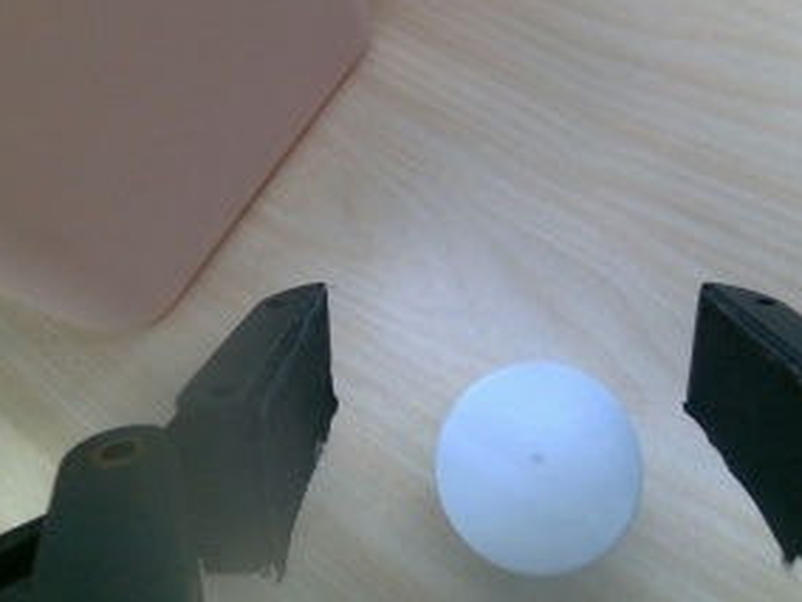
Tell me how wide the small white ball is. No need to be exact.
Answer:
40 mm
